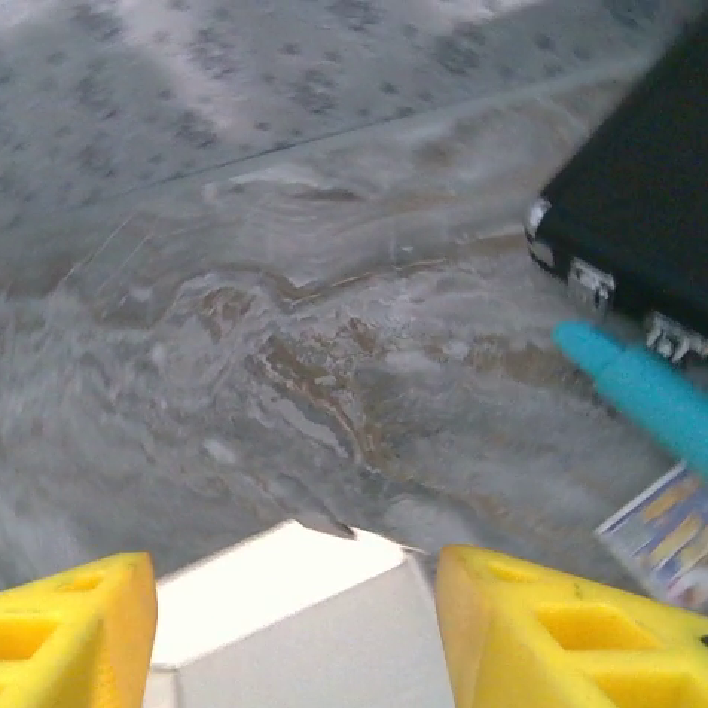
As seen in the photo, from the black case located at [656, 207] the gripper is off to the left.
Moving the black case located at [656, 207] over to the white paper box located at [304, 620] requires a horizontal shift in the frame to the left.
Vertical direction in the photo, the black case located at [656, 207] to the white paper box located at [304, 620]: down.
